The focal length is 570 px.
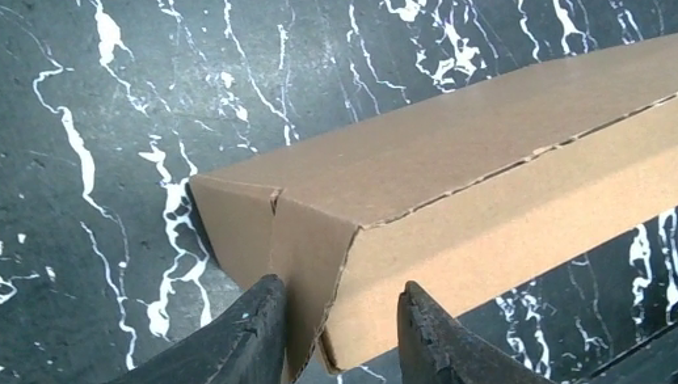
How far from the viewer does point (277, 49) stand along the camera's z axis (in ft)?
1.158

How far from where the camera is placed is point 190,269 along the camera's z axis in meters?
0.338

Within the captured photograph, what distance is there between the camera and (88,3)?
31.4 centimetres

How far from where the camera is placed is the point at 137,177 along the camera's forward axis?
1.067ft

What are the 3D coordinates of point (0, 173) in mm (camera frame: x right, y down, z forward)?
(-178, -10, 300)

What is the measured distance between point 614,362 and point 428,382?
0.452 m

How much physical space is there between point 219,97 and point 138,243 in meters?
0.097

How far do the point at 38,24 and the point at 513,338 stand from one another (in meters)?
0.376

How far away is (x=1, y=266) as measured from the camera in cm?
30.2

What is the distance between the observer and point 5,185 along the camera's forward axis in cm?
30.1

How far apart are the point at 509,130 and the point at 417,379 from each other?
0.371 ft

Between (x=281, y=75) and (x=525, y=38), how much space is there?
19.1 centimetres

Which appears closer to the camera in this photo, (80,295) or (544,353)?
(80,295)

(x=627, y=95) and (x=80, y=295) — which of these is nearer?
(x=627, y=95)

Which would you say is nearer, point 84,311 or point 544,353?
point 84,311

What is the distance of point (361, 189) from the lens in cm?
16.2

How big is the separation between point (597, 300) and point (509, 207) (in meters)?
0.308

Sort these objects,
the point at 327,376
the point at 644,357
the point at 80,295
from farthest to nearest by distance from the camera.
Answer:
the point at 644,357
the point at 327,376
the point at 80,295

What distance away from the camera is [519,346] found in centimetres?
43.0

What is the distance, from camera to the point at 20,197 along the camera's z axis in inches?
11.97

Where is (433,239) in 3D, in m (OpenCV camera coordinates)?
(0.032, 0.016, 0.191)

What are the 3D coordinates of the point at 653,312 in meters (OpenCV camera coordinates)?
(0.274, 0.105, 0.482)

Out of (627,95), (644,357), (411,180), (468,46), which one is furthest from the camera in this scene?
(644,357)
